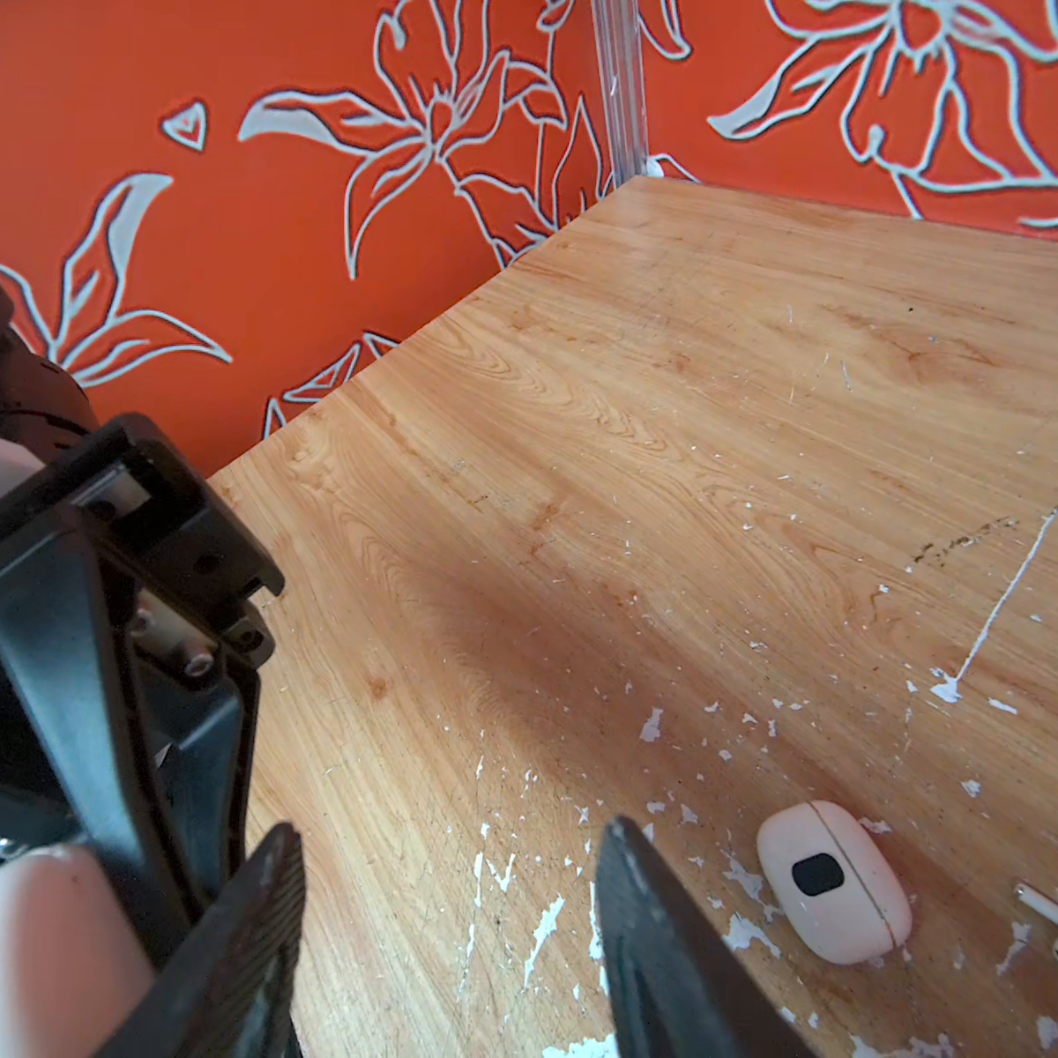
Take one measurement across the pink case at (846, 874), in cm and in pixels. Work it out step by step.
Actual span ≈ 4.6 cm
Edge pixels: (784, 910), (882, 854)
Span in the image = sqrt((882 - 784)^2 + (910 - 854)^2) = 113 px
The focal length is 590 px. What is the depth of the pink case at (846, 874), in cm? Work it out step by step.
Distance from the camera = focal length * actual span / span in the image = 590 * 4.6 / 113 = 24.0 cm
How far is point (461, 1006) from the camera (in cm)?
27.5
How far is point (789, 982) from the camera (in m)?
0.247
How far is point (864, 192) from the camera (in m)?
0.585
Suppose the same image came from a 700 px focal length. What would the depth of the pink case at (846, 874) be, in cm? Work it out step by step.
Distance from the camera = focal length * actual span / span in the image = 700 * 4.6 / 113 = 28.5 cm
